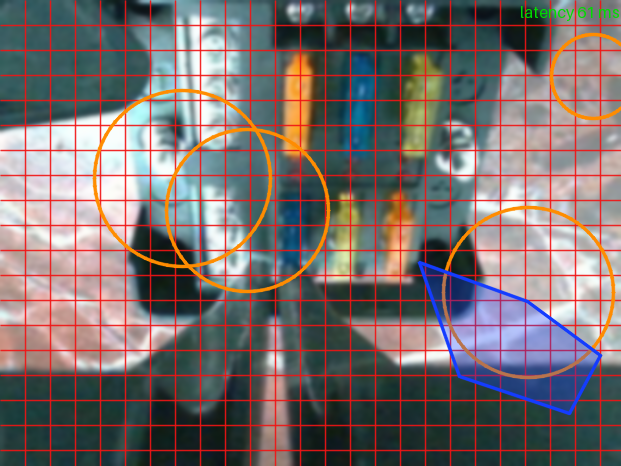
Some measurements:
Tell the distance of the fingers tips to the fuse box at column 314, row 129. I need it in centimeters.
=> It measures 3.8 centimeters.
